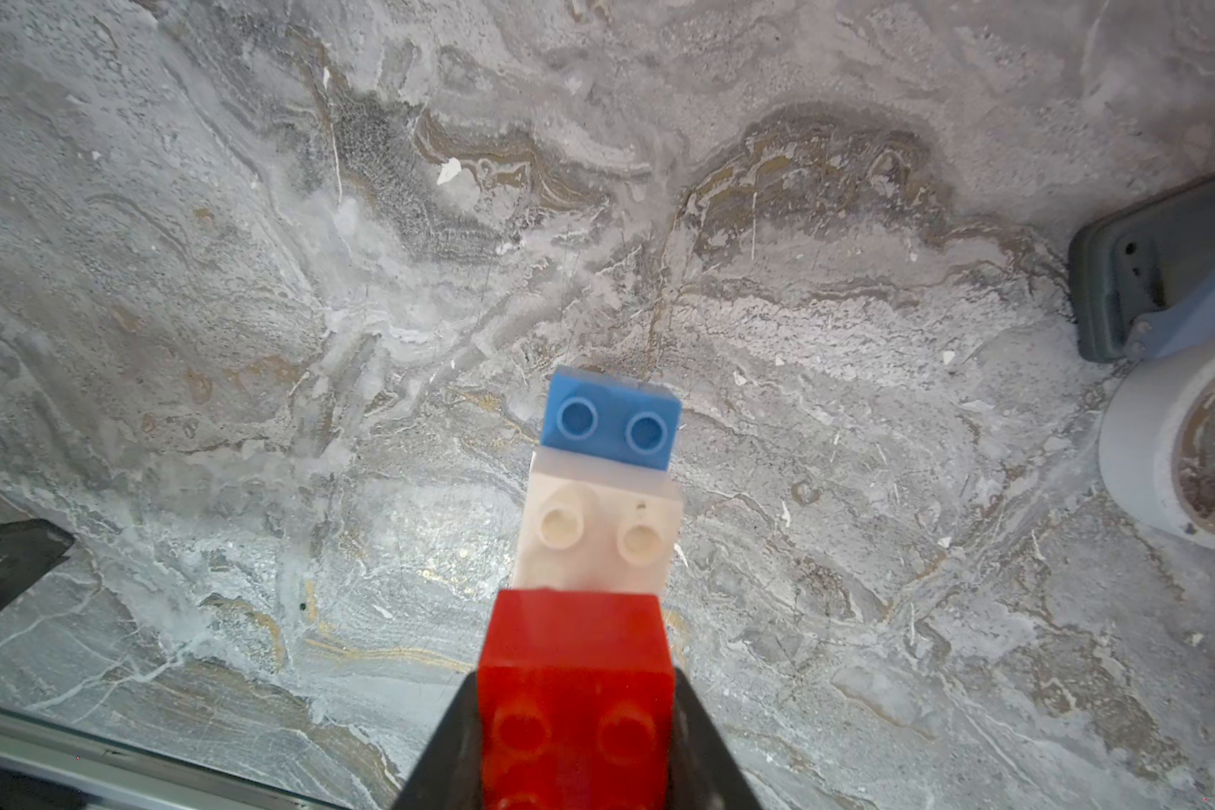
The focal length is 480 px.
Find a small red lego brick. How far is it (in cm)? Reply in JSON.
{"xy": [573, 674], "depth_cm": 7.5}
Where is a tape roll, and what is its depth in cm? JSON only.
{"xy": [1147, 428], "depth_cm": 21.2}
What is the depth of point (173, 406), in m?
0.237
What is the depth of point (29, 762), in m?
0.276
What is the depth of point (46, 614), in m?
0.262
